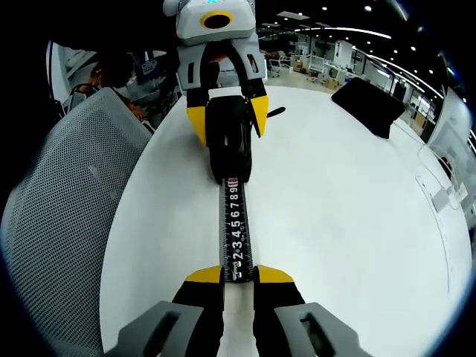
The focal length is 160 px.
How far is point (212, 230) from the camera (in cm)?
14.8
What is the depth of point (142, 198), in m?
0.176
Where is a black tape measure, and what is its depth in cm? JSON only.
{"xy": [236, 243], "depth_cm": 12.8}
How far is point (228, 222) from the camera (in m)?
0.141
